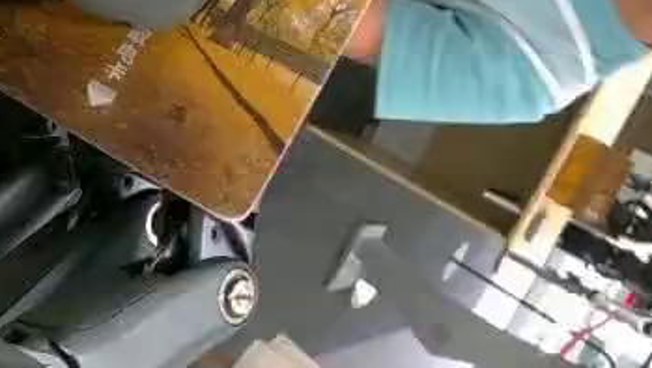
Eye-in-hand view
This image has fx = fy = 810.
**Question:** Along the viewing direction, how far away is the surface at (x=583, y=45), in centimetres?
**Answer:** 74.0 centimetres

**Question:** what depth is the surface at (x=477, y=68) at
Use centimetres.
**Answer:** 73.4 centimetres

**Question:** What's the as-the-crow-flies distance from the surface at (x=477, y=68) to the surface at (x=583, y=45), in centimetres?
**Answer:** 9.3 centimetres

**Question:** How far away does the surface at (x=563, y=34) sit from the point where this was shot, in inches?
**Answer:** 28.9 inches

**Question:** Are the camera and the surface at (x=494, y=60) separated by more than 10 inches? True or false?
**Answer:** true

